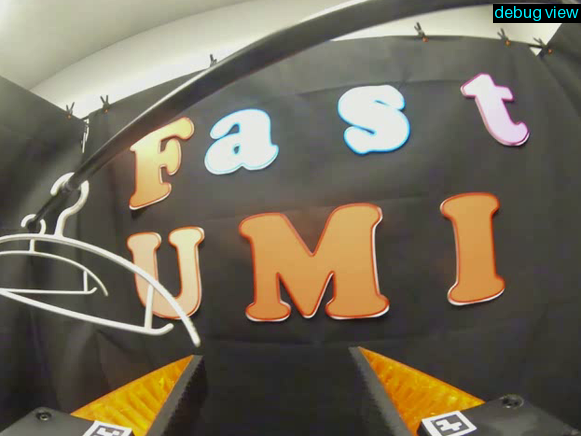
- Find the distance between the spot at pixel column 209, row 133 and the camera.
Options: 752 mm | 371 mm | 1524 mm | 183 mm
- 752 mm
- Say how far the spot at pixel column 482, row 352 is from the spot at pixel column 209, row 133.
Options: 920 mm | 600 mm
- 920 mm
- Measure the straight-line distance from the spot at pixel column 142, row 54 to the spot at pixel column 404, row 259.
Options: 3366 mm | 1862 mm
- 1862 mm
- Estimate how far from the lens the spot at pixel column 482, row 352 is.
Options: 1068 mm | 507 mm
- 507 mm
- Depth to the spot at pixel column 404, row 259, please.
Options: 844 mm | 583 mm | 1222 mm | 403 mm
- 583 mm
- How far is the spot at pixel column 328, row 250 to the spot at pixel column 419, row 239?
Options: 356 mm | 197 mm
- 197 mm
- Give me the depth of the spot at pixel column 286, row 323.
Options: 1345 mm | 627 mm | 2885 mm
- 627 mm
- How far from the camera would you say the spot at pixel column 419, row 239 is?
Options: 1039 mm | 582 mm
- 582 mm
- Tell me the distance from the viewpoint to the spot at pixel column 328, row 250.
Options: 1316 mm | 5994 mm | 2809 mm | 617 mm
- 617 mm
